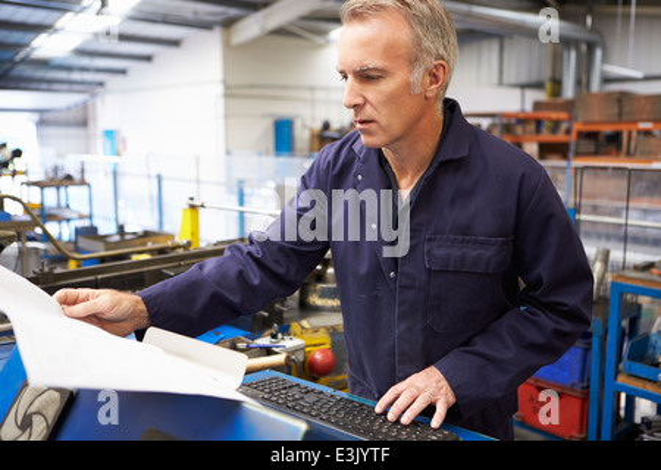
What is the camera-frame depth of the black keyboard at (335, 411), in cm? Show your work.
Edge pixels: (239, 388), (458, 439)
Actual size across the line of sight: about 37.6 cm
Size in pixels = sqrt((458 - 239)^2 + (439 - 388)^2) = 225 px
Focal length: about 570 px
Distance from the camera = focal length * actual size / size in pixels = 570 * 37.6 / 225 = 95.3 cm
